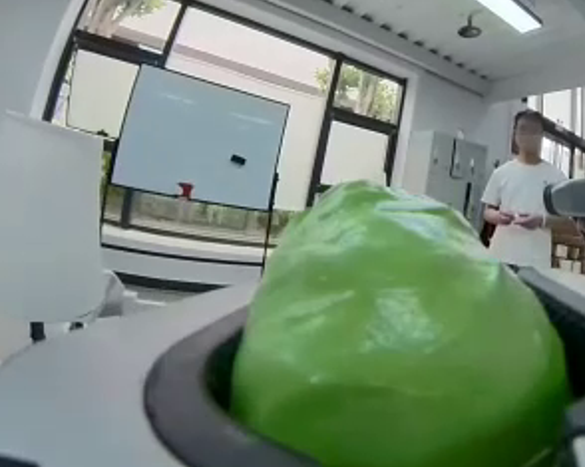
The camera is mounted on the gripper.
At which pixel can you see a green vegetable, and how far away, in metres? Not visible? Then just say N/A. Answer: x=396, y=386, 0.07 m
